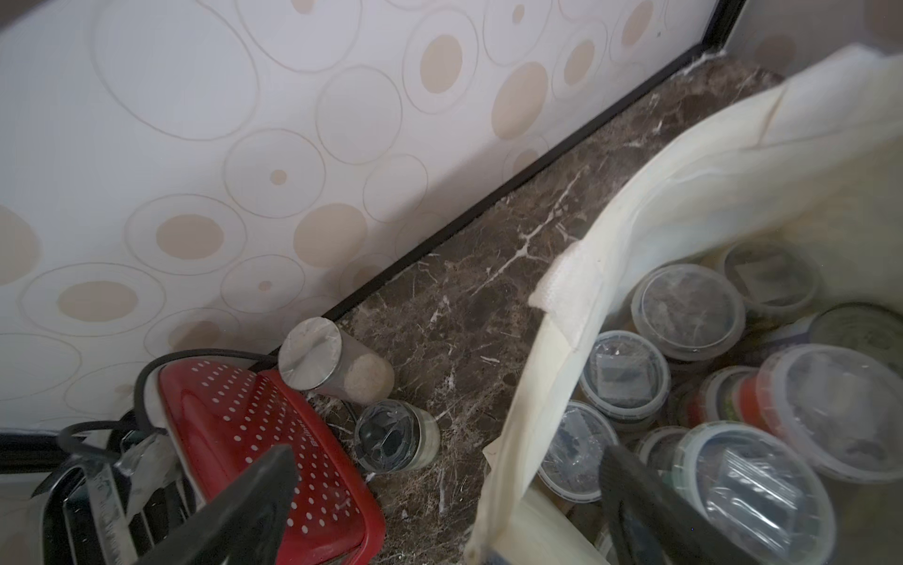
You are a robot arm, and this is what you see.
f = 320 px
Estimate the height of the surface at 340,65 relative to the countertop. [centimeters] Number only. 26.2
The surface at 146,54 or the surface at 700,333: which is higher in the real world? surface at 146,54
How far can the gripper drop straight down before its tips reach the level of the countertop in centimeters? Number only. 32.0
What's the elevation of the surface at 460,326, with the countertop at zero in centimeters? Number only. 0.0
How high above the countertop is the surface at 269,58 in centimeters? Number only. 29.6
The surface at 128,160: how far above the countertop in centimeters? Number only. 29.1
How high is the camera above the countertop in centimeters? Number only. 42.5
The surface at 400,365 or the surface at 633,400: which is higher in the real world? surface at 633,400
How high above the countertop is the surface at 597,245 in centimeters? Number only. 27.6
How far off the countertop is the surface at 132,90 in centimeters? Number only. 32.6
